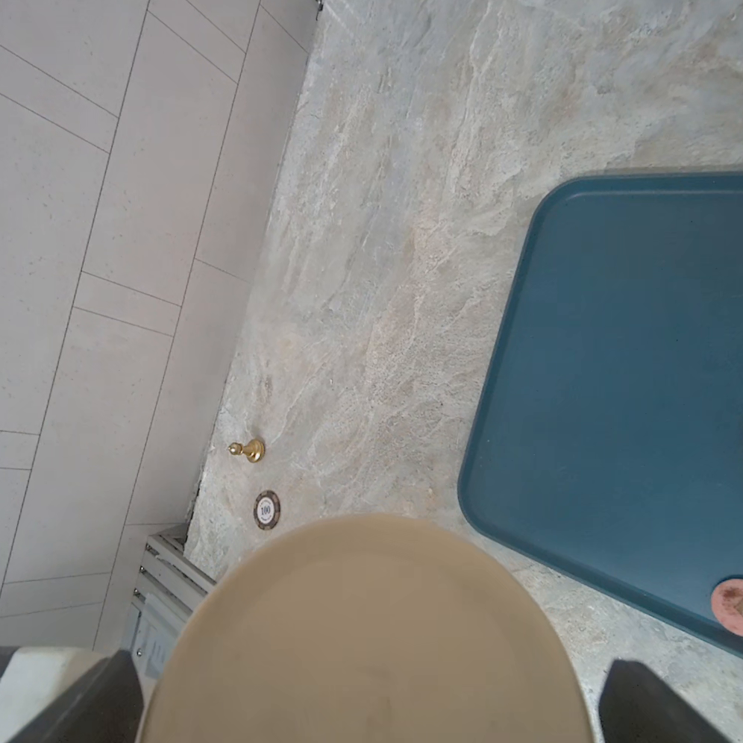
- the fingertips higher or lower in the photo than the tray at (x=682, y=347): Lower.
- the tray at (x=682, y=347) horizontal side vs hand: Right.
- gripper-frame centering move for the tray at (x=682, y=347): 21.1 centimetres to the right, then 3.6 centimetres down.
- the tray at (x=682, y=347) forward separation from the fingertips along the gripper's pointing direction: 25.6 centimetres.
